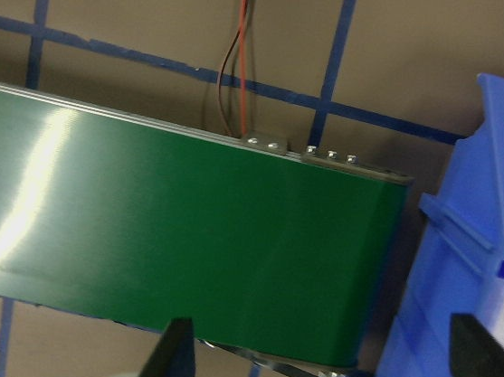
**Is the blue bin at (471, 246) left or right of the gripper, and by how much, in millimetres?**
104 millimetres right, roughly.

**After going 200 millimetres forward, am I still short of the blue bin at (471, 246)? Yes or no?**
No

